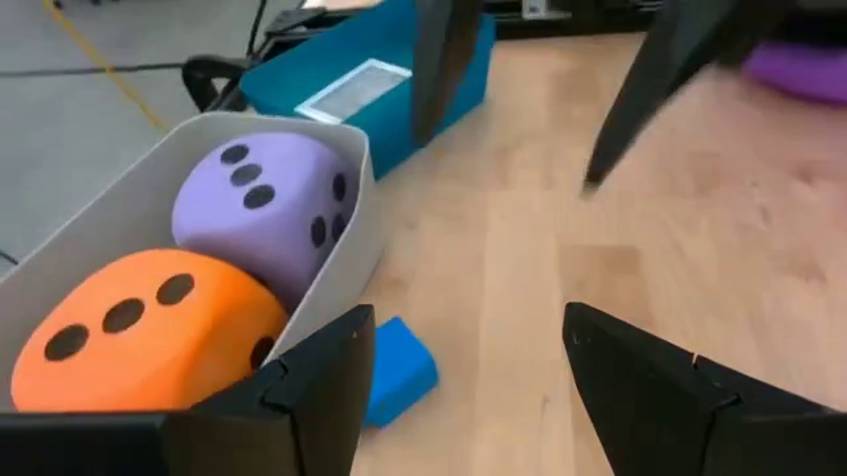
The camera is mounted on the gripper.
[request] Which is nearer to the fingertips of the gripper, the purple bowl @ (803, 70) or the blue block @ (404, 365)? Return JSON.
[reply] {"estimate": "blue block"}
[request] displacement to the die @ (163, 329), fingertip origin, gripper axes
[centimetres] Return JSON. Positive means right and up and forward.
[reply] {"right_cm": -11.6, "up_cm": -3.6, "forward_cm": 5.1}
